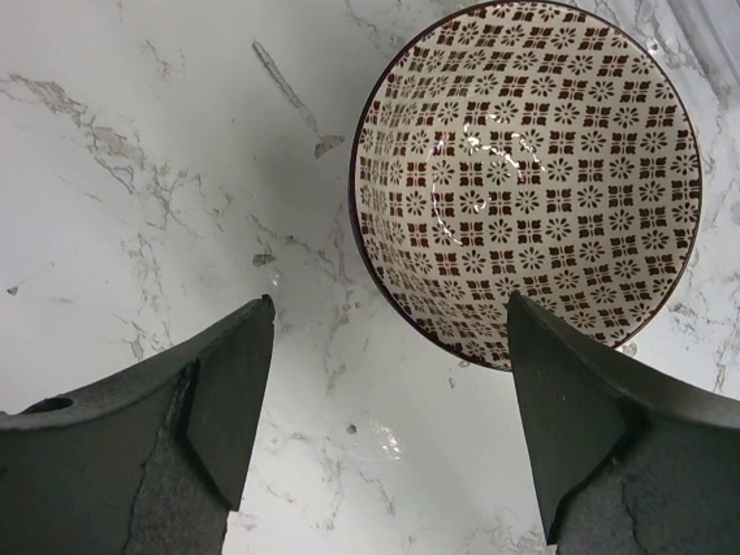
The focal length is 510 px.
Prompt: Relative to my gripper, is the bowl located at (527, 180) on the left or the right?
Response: Going by the photo, right.

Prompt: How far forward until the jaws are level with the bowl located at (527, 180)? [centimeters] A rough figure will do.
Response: Around 7 cm to go.

